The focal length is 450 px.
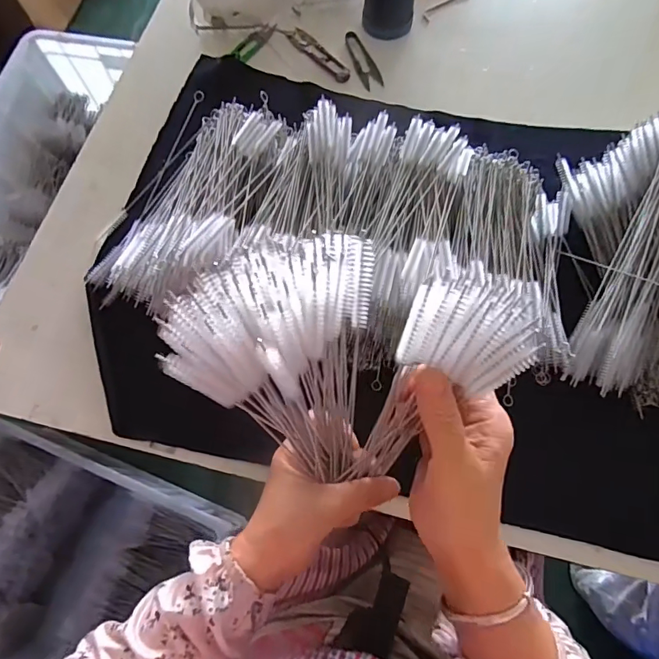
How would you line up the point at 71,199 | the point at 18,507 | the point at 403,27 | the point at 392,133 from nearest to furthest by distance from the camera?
the point at 392,133
the point at 71,199
the point at 403,27
the point at 18,507

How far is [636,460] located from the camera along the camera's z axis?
481 mm

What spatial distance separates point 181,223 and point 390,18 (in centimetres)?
43.1

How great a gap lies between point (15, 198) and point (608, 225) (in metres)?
1.033

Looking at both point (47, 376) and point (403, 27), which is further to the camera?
point (403, 27)

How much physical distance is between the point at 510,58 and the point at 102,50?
2.610 feet

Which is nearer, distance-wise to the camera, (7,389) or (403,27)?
(7,389)

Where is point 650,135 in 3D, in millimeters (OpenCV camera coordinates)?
(304, -184, 428)

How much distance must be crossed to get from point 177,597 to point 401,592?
19.0 centimetres

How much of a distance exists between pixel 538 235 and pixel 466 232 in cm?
10.6

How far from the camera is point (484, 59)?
60.7 cm

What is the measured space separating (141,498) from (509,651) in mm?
798

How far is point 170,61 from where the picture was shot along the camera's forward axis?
1.961 feet

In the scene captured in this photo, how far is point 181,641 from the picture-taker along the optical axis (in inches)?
11.44

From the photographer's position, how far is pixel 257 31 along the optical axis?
62.2 centimetres

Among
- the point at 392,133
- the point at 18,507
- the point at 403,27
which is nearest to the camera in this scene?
the point at 392,133

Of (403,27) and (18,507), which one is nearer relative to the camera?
(403,27)

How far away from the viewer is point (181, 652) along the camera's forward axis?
0.289 metres

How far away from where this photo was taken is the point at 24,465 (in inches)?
36.32

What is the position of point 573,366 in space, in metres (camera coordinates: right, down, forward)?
(0.229, 0.035, 0.424)

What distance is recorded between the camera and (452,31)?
629 millimetres

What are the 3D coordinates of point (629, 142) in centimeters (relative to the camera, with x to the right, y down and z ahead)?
(29.7, -18.5, 44.8)

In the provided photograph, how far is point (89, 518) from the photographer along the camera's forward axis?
1.027 meters
